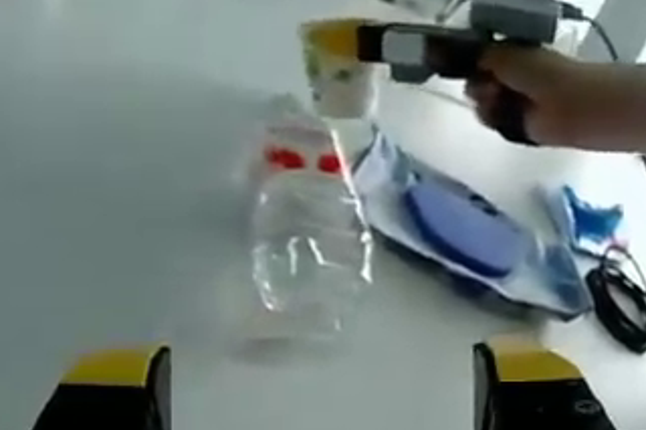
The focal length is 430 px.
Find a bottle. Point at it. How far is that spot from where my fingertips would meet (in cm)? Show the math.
Where the fingertips would meet: pixel (301, 334), depth ≈ 12.4 cm
Bottle: pixel (311, 237), depth ≈ 19.1 cm
Ahead = object depth − fingertip depth = 19.1 − 12.4 = 6.7 cm
Right of the fingertips ≈ 0.4 cm
Down from the fingertips ≈ -2.0 cm
Total distance = √(ahead² + right² + down²) = √(6.7² + 0.4² + (-2.0)²) = 7.0 cm
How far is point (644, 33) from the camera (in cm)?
215.2
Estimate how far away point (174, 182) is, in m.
0.251
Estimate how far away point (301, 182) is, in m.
0.209
